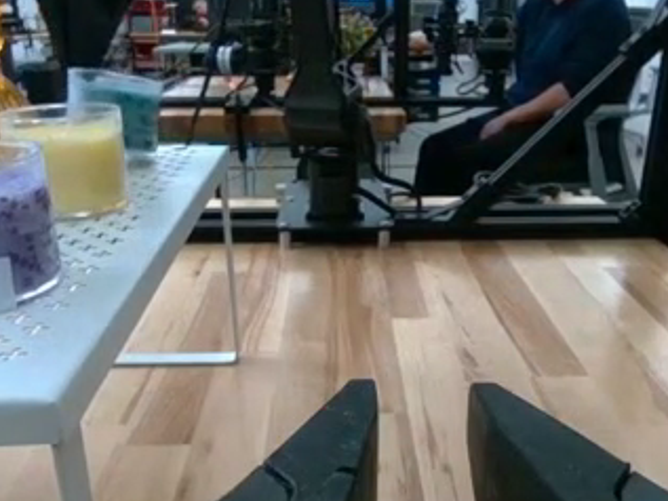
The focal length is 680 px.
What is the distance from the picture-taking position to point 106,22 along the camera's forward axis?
39.7cm

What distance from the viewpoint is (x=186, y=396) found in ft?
1.498

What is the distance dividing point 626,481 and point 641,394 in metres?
0.432

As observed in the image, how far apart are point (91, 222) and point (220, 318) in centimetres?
28.6

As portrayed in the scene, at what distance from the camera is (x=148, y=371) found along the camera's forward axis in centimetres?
48.8

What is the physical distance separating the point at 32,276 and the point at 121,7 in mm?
235

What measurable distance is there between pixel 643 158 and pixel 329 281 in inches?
14.70

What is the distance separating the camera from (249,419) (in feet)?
1.406

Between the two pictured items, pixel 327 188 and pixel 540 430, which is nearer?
pixel 540 430

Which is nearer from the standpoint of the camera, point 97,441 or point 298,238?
point 97,441

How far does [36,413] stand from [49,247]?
0.251ft

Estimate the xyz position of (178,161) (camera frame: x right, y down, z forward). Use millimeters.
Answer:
(-89, -51, 403)

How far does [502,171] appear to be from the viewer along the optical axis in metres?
0.771

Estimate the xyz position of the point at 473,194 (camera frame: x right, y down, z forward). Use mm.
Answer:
(157, -62, 767)

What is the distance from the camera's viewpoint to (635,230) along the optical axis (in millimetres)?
764

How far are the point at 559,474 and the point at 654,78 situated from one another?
748 mm

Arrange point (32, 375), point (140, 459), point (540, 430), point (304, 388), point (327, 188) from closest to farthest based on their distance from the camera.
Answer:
1. point (540, 430)
2. point (32, 375)
3. point (140, 459)
4. point (304, 388)
5. point (327, 188)

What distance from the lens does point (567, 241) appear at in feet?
2.539

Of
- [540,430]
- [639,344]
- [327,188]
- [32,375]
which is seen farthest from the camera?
[327,188]

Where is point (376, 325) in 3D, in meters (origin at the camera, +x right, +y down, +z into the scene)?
(0.035, 0.062, 0.561)

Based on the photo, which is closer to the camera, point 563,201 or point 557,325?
point 557,325

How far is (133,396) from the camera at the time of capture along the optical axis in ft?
1.498

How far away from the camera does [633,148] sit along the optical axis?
82.4cm
